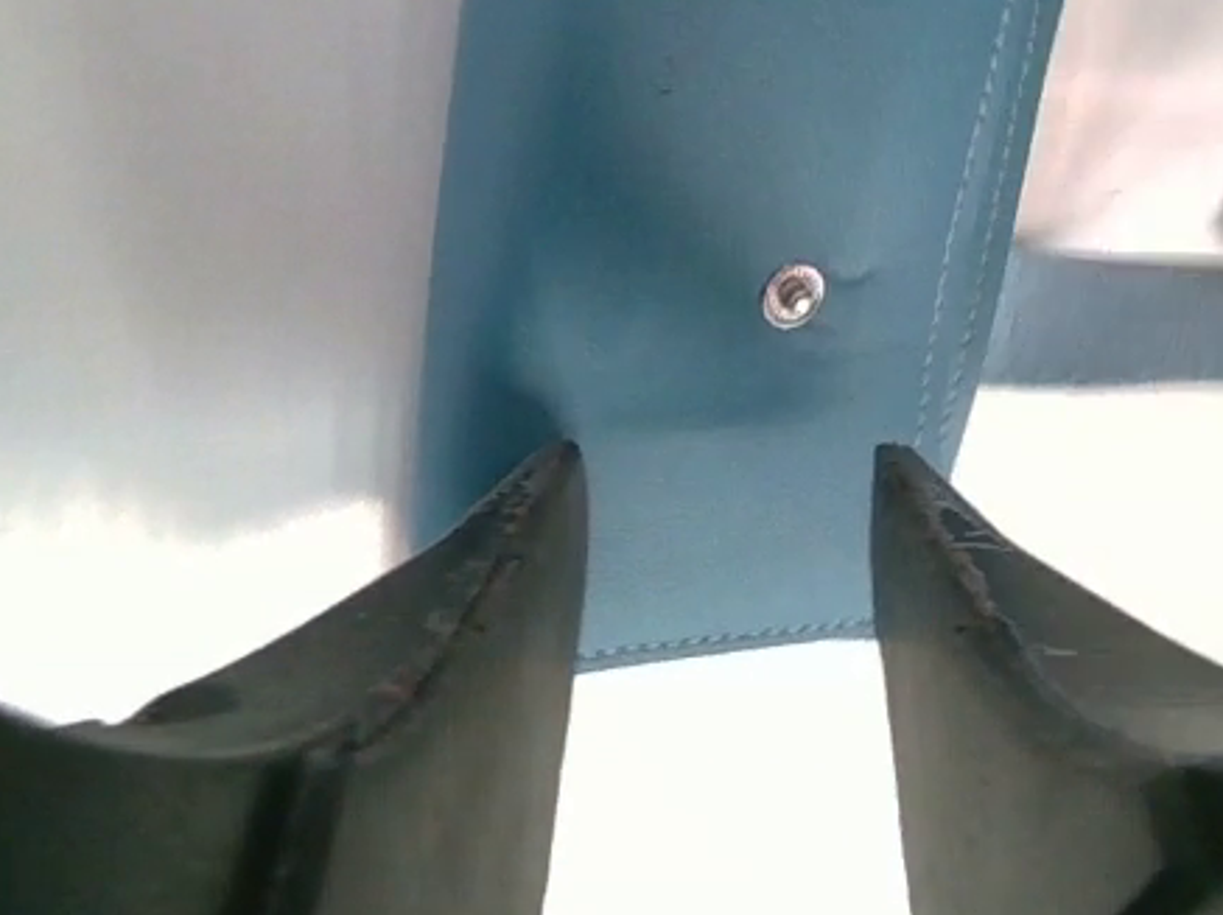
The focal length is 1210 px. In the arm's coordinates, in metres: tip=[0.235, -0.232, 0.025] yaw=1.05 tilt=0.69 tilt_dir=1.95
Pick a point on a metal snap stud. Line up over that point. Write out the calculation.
Metal snap stud: at (790, 298)
Spot straight below the gripper: (707, 455)
Offset right in the picture: about 0.011 m
Offset up in the picture: about 0.020 m
Picture right, in the arm's axes = (cos(yaw), sin(yaw)) = (cos(1.05), sin(1.05)) = (0.498, 0.867)
Picture up, in the arm's axes = (-sin(yaw), cos(yaw)) = (-0.867, 0.498)
Move = offset right * picture right + offset up * picture up = 0.011 * (0.498, 0.867) + 0.020 * (-0.867, 0.498) = (-0.012, 0.019) m
Target = tip + move = (0.235, -0.232) + (-0.012, 0.019) = (0.223, -0.213) m
Distance to move = sqrt((-0.012)^2 + 0.019^2) = 0.022 m
Lined up to begin with (within 0.02 m)? 0.022 >= 0.02, so no
